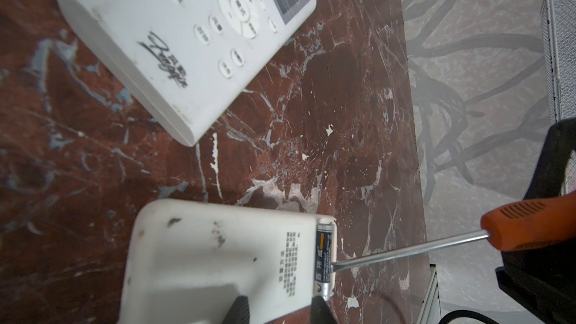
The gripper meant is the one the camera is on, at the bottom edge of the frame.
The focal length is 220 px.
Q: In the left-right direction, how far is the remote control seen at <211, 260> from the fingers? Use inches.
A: left: 1.0 in
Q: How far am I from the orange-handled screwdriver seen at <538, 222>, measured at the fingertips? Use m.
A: approx. 0.131 m
